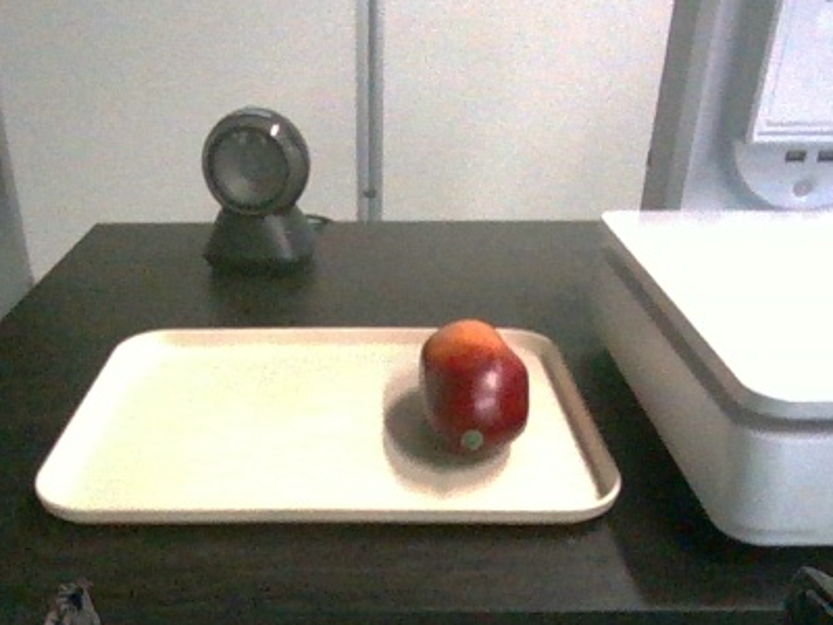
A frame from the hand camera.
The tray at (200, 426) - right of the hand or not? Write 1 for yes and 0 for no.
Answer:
0
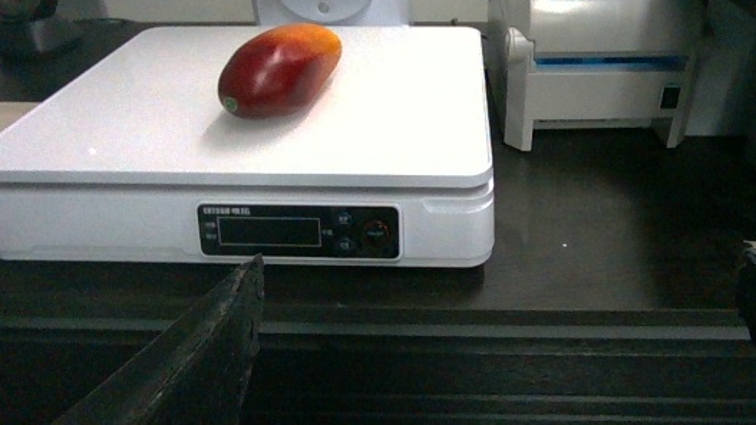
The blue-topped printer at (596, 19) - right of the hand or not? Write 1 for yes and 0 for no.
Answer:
1
